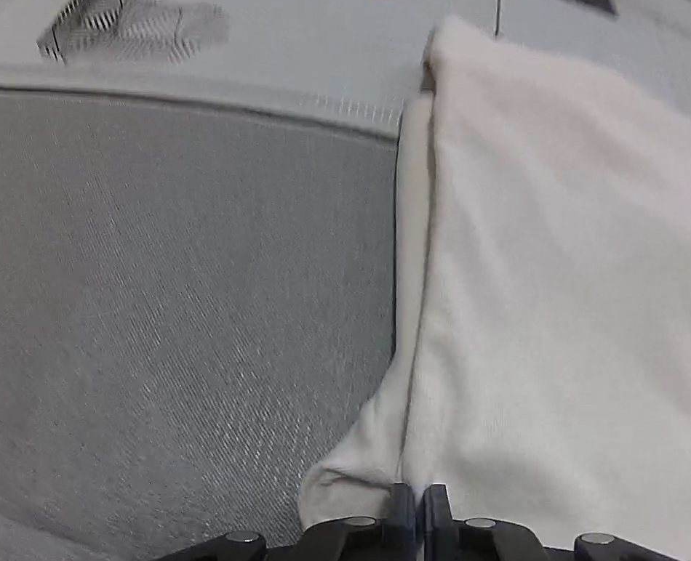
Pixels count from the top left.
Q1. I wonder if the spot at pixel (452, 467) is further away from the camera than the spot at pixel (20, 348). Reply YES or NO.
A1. NO.

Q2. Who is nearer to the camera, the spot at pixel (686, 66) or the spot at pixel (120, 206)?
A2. The spot at pixel (120, 206).

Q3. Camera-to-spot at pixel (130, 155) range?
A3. 23.5 centimetres.

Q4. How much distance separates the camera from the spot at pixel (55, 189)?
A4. 22.4 centimetres.

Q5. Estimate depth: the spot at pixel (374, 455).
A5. 15.9 centimetres.

